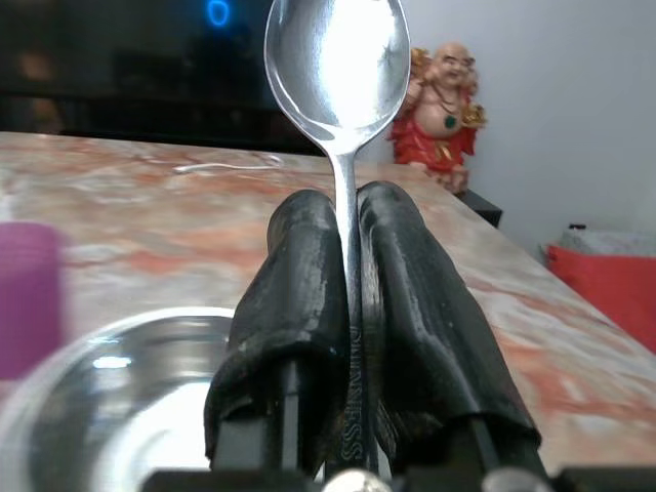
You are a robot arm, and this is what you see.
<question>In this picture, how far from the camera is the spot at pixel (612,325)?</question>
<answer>0.426 meters</answer>
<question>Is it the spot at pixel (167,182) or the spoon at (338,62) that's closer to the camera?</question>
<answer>the spoon at (338,62)</answer>
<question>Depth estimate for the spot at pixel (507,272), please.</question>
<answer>0.506 meters</answer>
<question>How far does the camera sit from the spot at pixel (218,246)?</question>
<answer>0.464 meters</answer>
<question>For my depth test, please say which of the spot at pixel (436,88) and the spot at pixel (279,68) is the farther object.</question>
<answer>the spot at pixel (436,88)</answer>
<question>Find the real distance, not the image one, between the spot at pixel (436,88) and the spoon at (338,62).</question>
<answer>1.291 meters</answer>
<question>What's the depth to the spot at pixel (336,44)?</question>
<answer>0.116 meters</answer>
